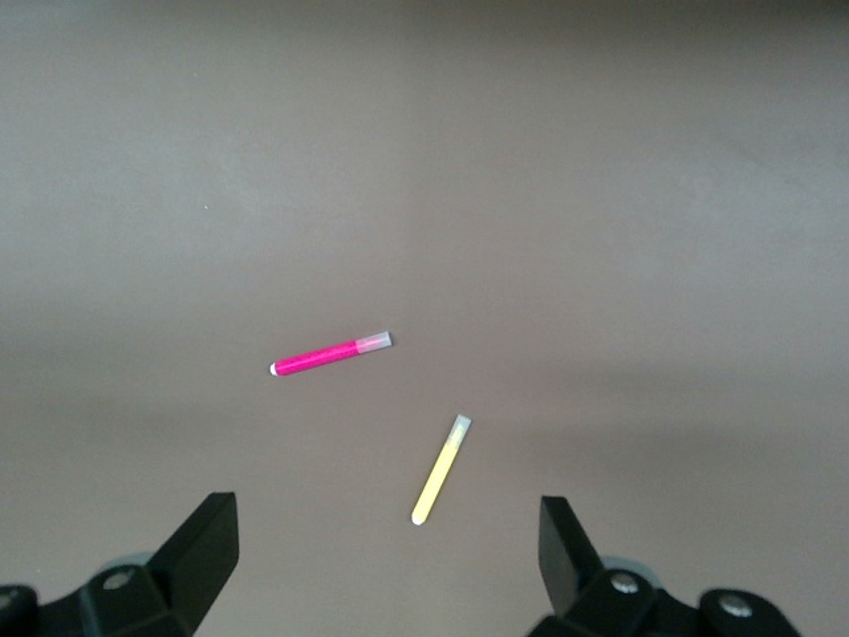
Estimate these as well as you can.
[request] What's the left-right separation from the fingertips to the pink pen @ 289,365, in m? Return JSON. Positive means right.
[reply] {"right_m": -0.134}
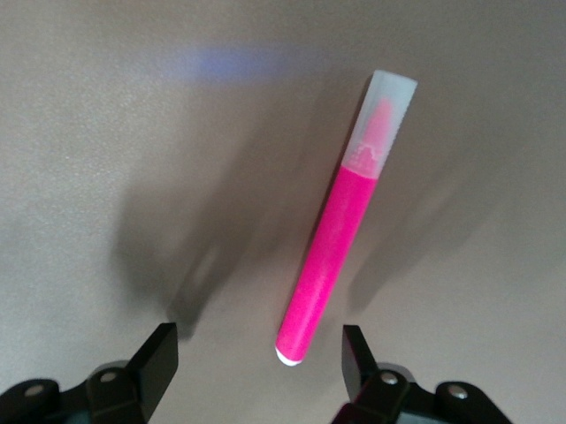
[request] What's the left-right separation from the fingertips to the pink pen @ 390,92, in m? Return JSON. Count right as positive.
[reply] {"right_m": 0.047}
